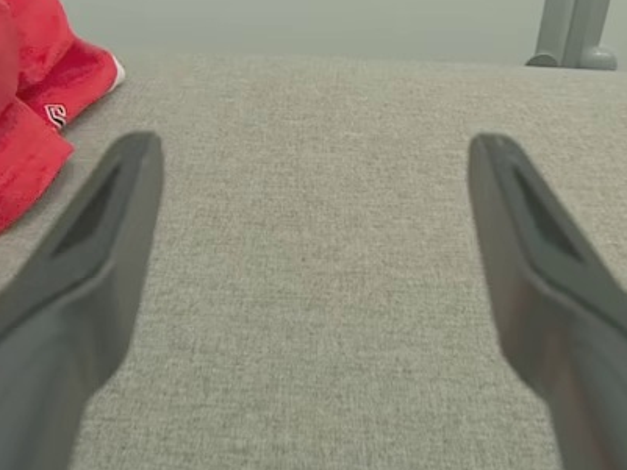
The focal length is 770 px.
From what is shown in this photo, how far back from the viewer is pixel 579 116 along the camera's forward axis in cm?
41.1

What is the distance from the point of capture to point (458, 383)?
25.9cm

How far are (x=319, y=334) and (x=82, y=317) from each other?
195mm

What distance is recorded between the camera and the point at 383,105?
40.9 centimetres

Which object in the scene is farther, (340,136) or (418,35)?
(418,35)

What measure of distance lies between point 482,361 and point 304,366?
0.06m

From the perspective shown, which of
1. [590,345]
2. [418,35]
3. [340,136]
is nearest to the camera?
[590,345]

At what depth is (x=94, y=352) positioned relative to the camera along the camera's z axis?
84mm

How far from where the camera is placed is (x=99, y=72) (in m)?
0.40

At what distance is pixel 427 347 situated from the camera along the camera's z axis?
26.9 centimetres

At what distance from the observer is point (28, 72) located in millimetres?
360

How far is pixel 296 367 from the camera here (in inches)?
10.28

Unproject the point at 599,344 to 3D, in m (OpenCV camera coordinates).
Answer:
(0.027, 0.010, 0.076)

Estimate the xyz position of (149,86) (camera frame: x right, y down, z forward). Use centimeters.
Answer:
(-9.2, -8.3, 41.9)

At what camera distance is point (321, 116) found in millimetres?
396

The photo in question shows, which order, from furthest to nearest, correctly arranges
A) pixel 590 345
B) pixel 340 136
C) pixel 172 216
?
pixel 340 136, pixel 172 216, pixel 590 345

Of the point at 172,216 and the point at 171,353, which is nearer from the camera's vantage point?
the point at 171,353

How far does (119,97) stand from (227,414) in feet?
0.71

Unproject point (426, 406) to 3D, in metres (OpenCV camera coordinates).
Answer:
(0.035, 0.053, 0.252)

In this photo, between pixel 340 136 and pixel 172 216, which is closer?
pixel 172 216

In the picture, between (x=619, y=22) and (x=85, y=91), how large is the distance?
61.3 centimetres

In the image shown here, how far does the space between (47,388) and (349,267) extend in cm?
22.8

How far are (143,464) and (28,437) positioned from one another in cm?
17.1
